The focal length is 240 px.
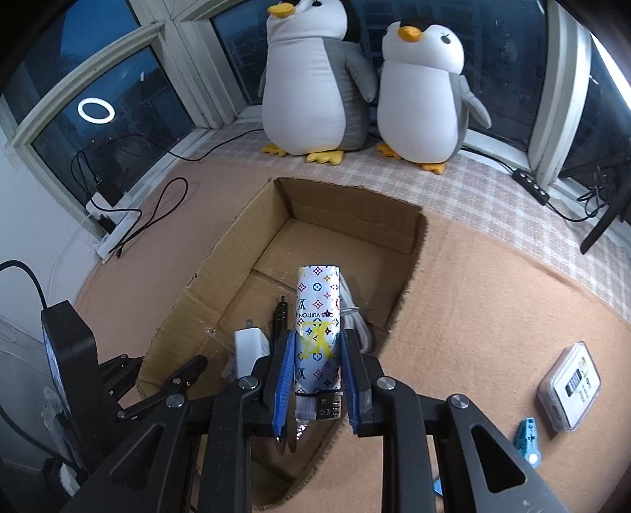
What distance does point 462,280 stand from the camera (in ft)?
0.686

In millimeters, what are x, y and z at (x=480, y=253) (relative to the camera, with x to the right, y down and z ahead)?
(175, -21, 217)

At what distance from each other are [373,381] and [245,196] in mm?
328

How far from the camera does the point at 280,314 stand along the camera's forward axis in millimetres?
220

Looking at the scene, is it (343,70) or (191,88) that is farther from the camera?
(191,88)

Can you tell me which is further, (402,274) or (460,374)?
(402,274)

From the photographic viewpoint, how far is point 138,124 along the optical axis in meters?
0.388

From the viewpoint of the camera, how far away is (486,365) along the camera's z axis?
0.166 m

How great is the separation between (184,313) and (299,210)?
16.7 cm

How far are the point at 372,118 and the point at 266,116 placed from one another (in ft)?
0.565

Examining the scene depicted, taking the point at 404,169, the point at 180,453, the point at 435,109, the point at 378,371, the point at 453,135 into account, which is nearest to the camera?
the point at 180,453

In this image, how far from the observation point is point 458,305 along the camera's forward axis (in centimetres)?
19.9

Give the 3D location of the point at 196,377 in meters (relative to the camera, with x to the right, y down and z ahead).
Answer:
(-0.112, 0.098, 0.193)

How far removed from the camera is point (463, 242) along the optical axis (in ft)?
0.748

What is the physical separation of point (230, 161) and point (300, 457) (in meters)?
0.473

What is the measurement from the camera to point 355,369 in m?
0.085

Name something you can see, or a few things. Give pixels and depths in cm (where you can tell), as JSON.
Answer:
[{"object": "white cable", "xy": [357, 320]}, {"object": "white plug adapter", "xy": [249, 347], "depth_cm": 18.1}, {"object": "open cardboard box", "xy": [221, 276], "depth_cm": 23.1}, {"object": "black pen", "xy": [279, 316], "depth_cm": 22.0}, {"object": "white patterned power bank", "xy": [318, 316], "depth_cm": 11.7}, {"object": "small plastic case", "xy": [570, 385]}]

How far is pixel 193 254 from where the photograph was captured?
0.307m
